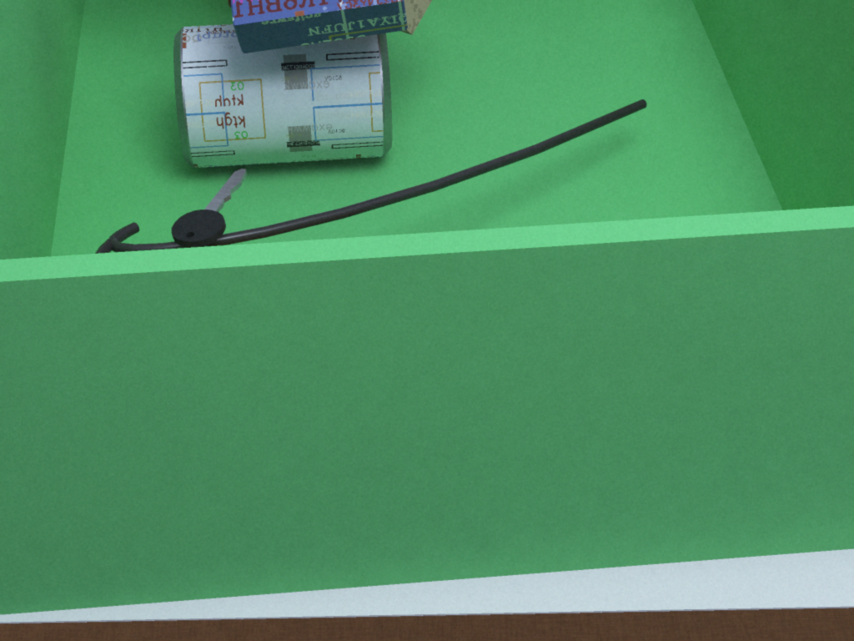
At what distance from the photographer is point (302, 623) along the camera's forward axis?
4.784 ft

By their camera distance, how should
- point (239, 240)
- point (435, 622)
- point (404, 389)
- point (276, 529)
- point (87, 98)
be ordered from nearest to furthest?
point (404, 389), point (276, 529), point (239, 240), point (87, 98), point (435, 622)

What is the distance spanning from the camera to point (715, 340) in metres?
0.58

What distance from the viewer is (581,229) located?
1.814 feet

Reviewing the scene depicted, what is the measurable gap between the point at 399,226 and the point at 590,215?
0.10m

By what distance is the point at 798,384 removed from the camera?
1.970 feet

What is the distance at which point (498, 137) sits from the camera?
2.916 feet

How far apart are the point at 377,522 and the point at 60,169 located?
33.4 centimetres

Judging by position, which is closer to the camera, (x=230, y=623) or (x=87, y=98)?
(x=87, y=98)

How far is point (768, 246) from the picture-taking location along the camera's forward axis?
1.821 feet

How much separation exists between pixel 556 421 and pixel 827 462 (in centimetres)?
11.4

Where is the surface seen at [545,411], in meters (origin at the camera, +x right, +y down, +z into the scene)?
(0.044, 0.034, 0.597)

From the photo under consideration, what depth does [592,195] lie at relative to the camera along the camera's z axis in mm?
847

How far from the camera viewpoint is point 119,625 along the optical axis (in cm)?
145.7

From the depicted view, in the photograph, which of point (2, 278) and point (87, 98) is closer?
point (2, 278)

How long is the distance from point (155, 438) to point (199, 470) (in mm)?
23

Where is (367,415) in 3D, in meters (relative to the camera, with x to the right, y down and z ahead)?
(-0.022, 0.035, 0.590)

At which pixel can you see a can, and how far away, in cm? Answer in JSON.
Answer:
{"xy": [280, 99], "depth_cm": 82.1}
